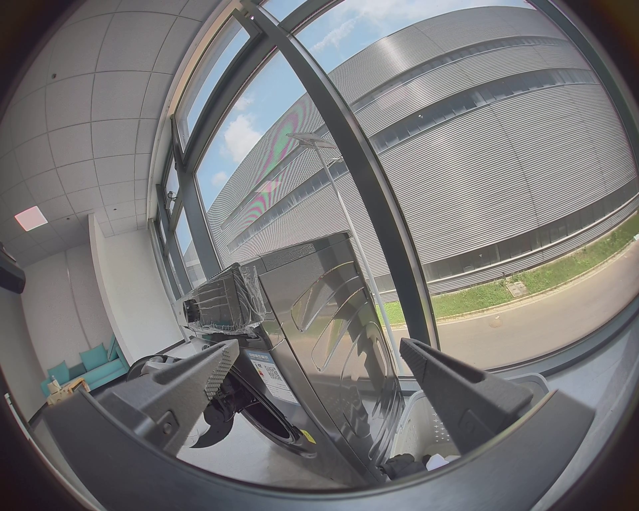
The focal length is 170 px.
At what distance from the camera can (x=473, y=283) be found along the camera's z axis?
46.4 centimetres

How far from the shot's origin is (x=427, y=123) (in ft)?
1.349

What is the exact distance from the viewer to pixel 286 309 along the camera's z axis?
0.806 feet

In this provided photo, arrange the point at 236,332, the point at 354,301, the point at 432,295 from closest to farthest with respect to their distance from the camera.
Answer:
the point at 236,332 < the point at 354,301 < the point at 432,295

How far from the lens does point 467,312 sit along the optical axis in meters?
0.492

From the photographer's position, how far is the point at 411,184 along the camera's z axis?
499 millimetres

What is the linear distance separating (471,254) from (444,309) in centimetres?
22.3

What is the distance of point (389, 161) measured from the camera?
514 mm

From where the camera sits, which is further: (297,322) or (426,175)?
(426,175)

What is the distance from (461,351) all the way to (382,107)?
0.962m

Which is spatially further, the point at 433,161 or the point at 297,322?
the point at 433,161

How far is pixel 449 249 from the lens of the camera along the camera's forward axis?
19.00 inches

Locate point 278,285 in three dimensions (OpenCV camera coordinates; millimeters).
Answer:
(-60, 46, 247)

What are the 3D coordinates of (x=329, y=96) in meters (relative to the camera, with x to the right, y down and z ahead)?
(0.032, -0.516, 0.441)

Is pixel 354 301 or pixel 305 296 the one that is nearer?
pixel 305 296

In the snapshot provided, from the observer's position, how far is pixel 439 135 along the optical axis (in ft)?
1.344

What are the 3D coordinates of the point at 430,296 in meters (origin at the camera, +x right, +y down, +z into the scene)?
(0.398, 0.152, 0.549)

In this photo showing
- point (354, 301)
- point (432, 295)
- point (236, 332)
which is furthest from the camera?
point (432, 295)

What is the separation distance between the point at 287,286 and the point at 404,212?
0.465 meters

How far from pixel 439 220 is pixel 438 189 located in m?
0.100

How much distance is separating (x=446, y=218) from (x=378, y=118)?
40.5 cm

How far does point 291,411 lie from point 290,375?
0.099 meters
